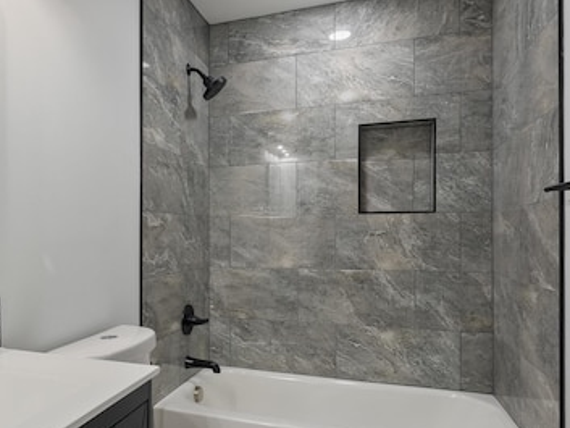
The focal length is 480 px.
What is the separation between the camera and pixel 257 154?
2.97 meters

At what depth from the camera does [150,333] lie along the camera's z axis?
1.74 m

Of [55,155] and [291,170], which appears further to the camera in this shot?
[291,170]

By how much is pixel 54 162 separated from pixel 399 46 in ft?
6.71

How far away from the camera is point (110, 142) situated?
1.90 meters

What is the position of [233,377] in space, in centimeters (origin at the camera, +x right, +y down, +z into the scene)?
(-32, 97, 280)

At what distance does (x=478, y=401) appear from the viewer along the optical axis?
2560 mm

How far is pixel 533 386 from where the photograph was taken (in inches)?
81.1

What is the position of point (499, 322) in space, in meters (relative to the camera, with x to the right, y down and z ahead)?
(1.02, 0.54, 2.58)

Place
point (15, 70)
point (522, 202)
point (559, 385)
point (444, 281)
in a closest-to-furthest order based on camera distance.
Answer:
point (15, 70) → point (559, 385) → point (522, 202) → point (444, 281)

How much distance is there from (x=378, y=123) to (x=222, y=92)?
37.7 inches

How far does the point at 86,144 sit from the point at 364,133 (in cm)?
168

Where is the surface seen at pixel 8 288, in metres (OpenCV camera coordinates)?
(-0.83, 0.22, 1.31)

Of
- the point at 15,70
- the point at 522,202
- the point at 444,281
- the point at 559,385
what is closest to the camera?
the point at 15,70

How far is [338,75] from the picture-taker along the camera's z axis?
2897 millimetres

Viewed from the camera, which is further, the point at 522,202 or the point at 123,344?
the point at 522,202

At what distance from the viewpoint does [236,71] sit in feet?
9.95

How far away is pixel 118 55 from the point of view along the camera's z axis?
1.98 metres

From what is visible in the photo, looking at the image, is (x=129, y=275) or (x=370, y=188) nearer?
(x=129, y=275)

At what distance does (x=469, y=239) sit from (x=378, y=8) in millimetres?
1362

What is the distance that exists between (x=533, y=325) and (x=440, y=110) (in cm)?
124

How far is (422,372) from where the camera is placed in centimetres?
275

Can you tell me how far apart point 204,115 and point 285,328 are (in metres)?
1.38
